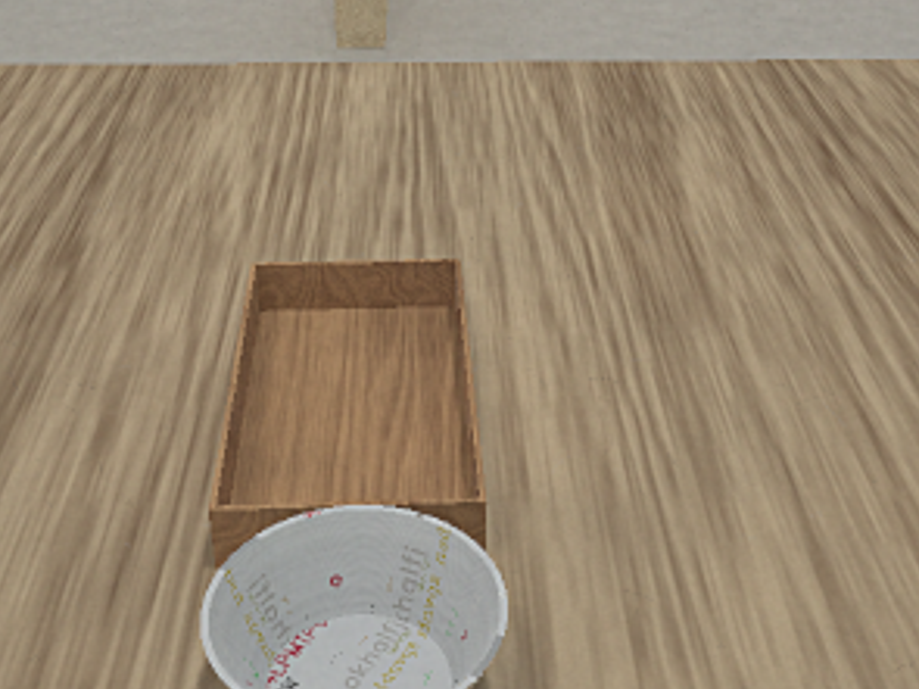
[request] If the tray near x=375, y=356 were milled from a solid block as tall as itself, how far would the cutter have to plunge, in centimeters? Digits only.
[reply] 1.7
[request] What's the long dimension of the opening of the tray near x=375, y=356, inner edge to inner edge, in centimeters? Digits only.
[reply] 11.3
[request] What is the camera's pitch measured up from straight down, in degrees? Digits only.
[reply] 57
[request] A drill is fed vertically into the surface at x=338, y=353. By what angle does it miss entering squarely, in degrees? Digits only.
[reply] 0
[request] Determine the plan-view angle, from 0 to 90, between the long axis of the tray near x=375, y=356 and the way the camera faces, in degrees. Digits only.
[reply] 3
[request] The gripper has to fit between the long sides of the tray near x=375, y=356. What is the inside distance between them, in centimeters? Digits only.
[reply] 6.2
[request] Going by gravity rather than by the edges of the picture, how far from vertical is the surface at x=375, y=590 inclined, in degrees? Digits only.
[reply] 25
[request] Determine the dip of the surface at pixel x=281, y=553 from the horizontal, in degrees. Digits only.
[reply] 66
